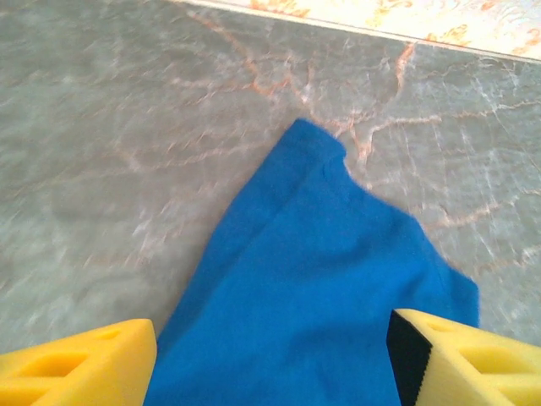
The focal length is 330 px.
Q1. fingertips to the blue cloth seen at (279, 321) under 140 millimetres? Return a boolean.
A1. true

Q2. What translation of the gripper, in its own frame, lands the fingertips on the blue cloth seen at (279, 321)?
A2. 5 millimetres to the right, 56 millimetres down, 57 millimetres forward

